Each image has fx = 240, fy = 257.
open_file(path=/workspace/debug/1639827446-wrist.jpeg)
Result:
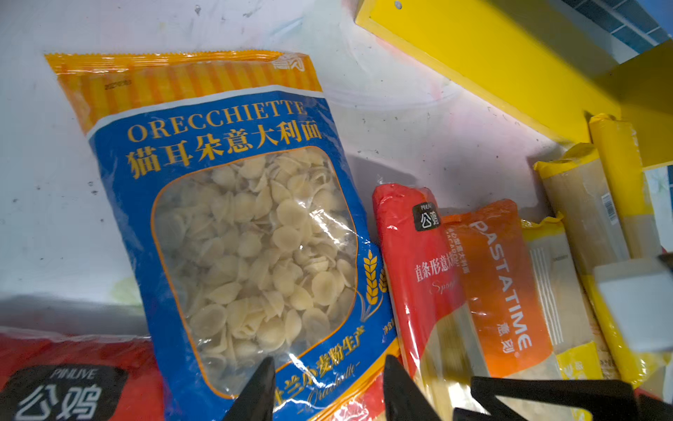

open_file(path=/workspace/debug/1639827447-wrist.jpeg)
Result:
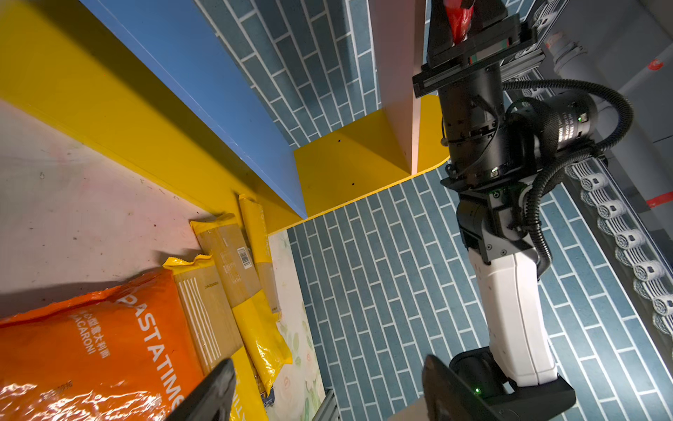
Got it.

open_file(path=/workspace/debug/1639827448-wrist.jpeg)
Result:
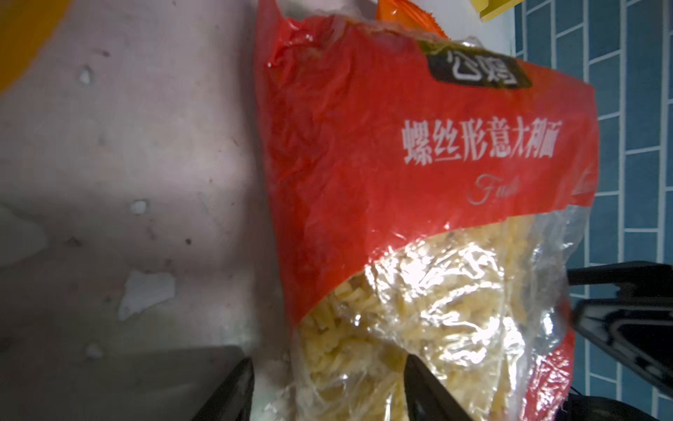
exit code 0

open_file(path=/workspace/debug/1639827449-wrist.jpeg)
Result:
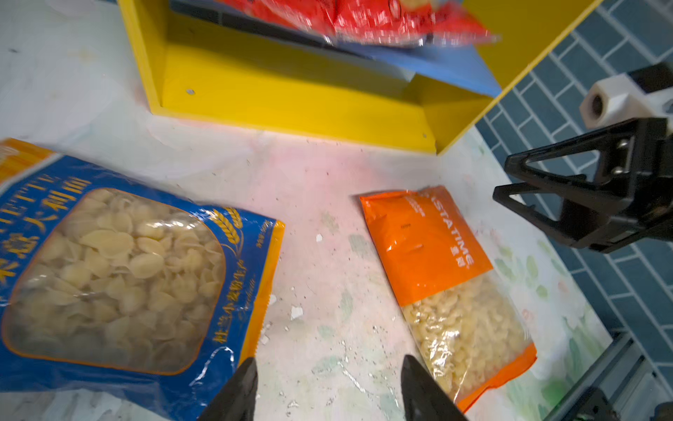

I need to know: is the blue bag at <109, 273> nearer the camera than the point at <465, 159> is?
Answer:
Yes
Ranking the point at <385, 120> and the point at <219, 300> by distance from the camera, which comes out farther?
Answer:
The point at <385, 120>
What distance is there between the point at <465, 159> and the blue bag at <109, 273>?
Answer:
62.9 cm
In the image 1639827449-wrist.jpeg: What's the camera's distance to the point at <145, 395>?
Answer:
15.8 cm
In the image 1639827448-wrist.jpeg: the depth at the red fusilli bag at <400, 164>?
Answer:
8.0 cm
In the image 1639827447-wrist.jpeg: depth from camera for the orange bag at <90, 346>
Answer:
19.5 cm
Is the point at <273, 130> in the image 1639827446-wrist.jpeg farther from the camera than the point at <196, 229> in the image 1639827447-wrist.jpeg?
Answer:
No
